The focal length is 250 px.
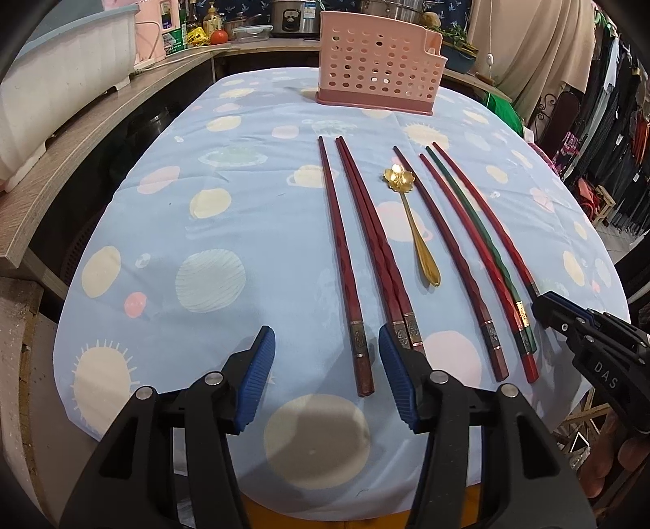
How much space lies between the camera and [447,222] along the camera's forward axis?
18.6cm

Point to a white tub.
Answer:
[61,73]

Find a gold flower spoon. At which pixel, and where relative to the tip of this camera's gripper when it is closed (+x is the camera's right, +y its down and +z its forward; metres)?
(414, 228), offset (0.067, -0.061, 0.048)

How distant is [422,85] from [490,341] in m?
0.352

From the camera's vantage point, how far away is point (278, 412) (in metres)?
0.106

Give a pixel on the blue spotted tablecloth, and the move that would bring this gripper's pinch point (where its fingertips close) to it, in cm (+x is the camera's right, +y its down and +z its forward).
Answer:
(244, 195), offset (-6.4, -8.8, 5.5)

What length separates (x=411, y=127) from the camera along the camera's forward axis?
27.9 centimetres

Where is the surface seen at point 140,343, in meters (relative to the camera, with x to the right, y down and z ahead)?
(-0.112, 0.048, 0.115)

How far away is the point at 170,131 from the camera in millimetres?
255

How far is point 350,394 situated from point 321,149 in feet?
0.700

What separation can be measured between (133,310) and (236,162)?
0.515ft

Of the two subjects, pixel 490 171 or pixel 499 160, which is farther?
pixel 499 160

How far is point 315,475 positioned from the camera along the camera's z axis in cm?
8.9

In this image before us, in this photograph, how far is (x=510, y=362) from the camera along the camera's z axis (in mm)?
122

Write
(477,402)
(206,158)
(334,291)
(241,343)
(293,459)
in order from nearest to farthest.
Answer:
(477,402), (293,459), (241,343), (334,291), (206,158)

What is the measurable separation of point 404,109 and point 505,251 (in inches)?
10.40

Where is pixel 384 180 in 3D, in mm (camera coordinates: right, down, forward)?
(52, -74, 209)

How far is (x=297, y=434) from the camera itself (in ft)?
0.330

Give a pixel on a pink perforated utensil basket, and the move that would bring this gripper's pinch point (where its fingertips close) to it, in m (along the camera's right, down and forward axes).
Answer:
(378, 69), offset (0.072, -0.300, 0.130)

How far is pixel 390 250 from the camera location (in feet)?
0.532

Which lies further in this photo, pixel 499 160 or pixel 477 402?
pixel 499 160
